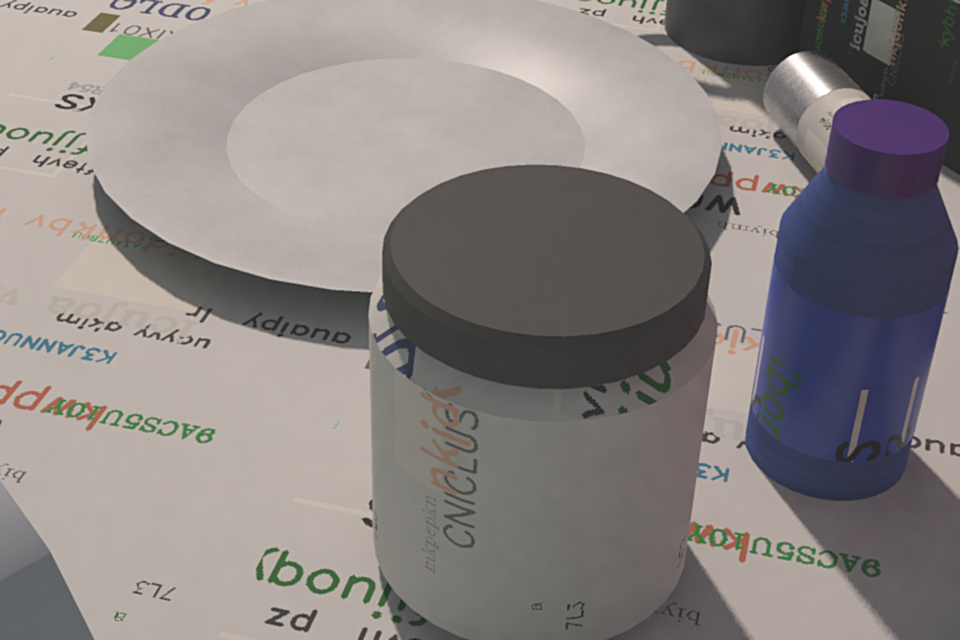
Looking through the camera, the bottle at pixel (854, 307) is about 41 cm away.
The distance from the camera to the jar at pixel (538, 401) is 35 cm.
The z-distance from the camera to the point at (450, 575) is 39 cm.
